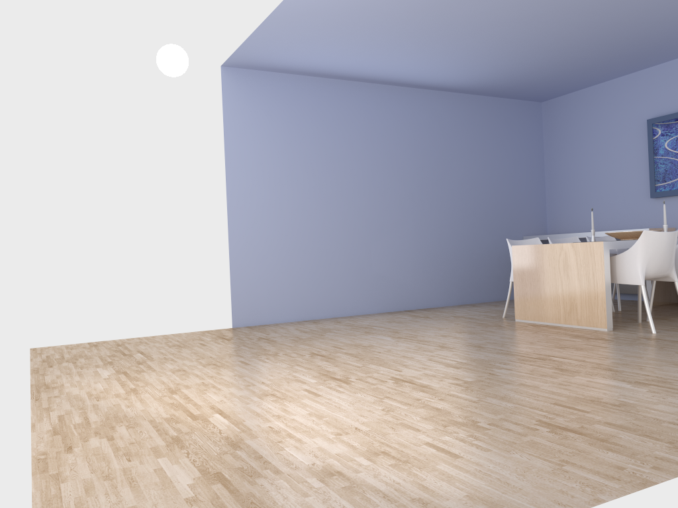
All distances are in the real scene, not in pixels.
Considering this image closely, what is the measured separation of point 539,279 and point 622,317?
0.96 metres

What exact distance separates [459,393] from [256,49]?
403cm

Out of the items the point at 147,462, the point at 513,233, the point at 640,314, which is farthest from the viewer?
the point at 513,233

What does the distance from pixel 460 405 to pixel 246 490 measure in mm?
1206

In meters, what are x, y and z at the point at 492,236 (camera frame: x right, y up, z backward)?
(2.01, 0.23, -7.69)

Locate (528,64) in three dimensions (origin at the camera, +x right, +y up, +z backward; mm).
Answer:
(2071, 2078, -6433)

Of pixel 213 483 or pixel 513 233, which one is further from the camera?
pixel 513 233

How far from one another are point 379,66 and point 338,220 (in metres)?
1.72

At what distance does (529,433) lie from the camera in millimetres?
2218

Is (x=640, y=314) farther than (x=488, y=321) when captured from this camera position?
No

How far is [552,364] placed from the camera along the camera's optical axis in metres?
3.49

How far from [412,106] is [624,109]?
254cm

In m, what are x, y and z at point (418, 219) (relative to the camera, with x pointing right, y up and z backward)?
(0.96, 0.42, -7.15)

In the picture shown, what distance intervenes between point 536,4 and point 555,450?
4030 millimetres

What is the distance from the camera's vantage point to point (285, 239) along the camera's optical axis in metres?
6.32

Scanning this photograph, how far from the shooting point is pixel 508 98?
7.85 m

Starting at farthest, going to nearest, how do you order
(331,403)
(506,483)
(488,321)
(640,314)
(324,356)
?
(488,321)
(640,314)
(324,356)
(331,403)
(506,483)

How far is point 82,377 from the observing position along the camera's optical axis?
3726 millimetres

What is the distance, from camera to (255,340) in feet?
16.6

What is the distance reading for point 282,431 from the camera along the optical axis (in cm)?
238

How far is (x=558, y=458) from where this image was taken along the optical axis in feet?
6.40

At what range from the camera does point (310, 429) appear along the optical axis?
2.39 m

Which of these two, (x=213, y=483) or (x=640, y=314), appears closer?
(x=213, y=483)
